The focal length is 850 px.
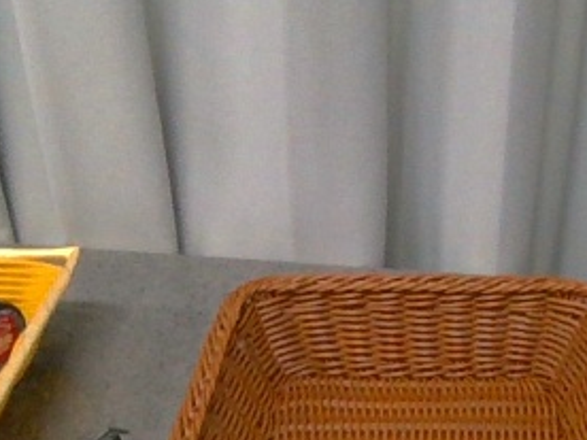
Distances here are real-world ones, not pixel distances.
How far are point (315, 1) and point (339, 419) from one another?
0.929 feet

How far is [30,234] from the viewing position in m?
0.760

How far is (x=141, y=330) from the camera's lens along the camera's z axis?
2.056 feet

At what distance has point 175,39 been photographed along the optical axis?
0.655 metres

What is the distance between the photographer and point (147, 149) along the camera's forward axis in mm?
682

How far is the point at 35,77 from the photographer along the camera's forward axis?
0.650 meters

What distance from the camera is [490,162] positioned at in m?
0.626

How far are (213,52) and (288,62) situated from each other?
0.063 meters

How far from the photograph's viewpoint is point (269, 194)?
0.687 metres

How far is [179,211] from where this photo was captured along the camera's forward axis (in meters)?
0.728

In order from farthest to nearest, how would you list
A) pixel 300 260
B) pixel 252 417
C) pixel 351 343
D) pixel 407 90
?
1. pixel 300 260
2. pixel 407 90
3. pixel 351 343
4. pixel 252 417

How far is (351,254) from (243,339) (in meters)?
0.201

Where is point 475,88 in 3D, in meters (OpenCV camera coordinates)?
(0.131, -0.095, 0.605)

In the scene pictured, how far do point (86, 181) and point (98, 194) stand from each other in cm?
1.5

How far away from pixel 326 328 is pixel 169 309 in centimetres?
15.9

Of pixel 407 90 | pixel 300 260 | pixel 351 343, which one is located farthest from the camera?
pixel 300 260

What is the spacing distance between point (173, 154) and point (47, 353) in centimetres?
19.1

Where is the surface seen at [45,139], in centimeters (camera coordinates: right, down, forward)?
(-18.8, -6.1, 68.0)

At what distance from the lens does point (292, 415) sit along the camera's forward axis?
51.1 cm

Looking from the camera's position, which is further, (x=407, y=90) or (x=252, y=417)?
(x=407, y=90)

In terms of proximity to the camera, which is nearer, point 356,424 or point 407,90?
point 356,424

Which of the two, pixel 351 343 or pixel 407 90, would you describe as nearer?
pixel 351 343

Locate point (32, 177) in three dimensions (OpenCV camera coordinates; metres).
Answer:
(-0.212, -0.034, 0.726)
